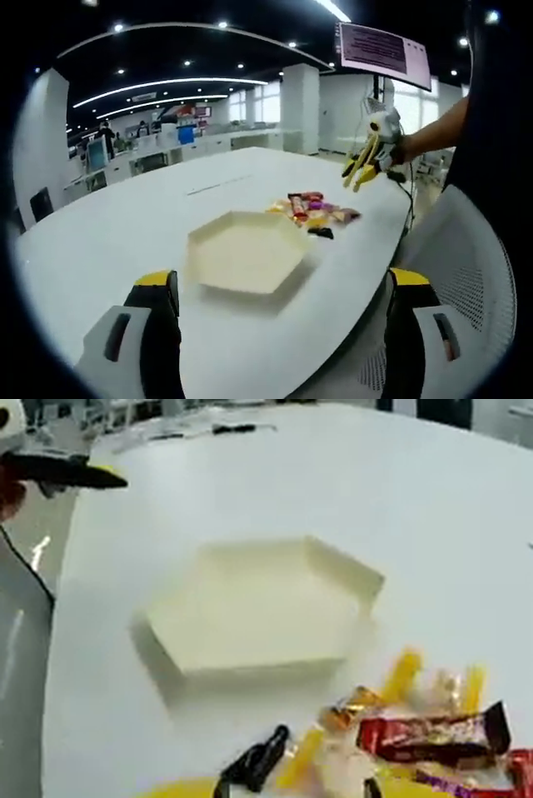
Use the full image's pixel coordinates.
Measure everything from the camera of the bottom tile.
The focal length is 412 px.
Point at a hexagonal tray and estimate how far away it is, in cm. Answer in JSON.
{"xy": [259, 604], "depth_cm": 38.7}
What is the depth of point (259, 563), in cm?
43.9
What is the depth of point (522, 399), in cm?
252.1
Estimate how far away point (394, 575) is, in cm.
43.3
